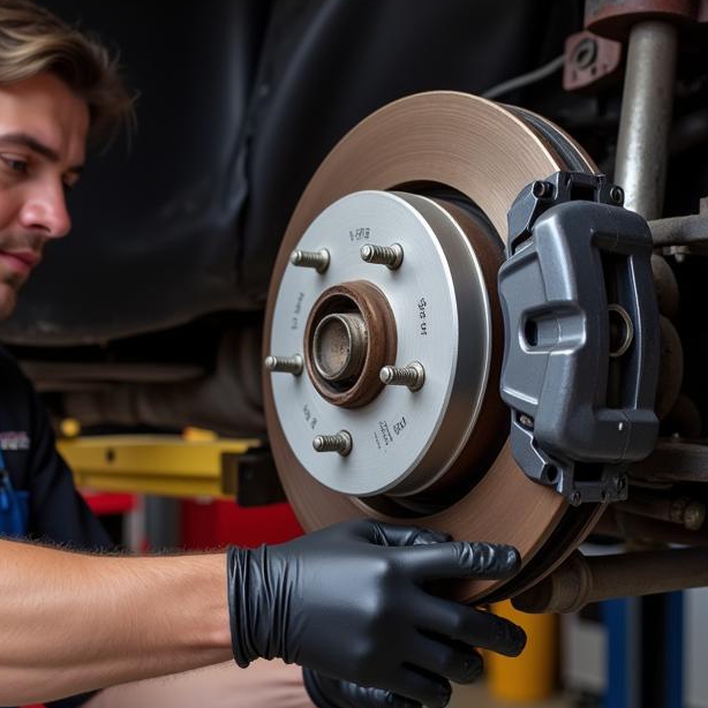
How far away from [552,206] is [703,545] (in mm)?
276

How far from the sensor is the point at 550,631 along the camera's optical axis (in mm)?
4229

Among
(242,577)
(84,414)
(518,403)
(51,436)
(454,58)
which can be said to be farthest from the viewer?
(84,414)

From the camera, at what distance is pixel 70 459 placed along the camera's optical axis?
1.65 meters

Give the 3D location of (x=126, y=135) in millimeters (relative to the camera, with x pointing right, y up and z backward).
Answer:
(-226, 216, -1117)

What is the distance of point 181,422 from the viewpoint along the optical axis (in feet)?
4.98

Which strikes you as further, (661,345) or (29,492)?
(29,492)

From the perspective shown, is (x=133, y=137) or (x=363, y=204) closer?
(x=363, y=204)

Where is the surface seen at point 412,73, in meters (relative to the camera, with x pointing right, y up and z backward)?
(0.04, 0.22, -0.88)

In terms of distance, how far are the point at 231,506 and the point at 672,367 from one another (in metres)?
2.49

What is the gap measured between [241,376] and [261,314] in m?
0.11

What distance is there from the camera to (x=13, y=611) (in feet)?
1.86

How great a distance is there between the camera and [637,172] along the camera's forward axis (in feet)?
2.10

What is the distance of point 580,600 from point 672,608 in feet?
3.96

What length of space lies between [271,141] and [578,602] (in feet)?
1.72

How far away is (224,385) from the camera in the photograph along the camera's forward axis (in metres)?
1.36

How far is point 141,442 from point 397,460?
106 centimetres

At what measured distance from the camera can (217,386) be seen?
1382 mm

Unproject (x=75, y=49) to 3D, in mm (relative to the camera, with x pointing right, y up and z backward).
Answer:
(-220, 241, -888)

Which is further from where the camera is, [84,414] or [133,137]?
[84,414]

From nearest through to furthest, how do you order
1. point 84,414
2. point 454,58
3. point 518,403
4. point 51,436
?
point 518,403
point 454,58
point 51,436
point 84,414

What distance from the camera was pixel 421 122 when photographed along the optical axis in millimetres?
610

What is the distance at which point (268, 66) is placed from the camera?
3.38 feet
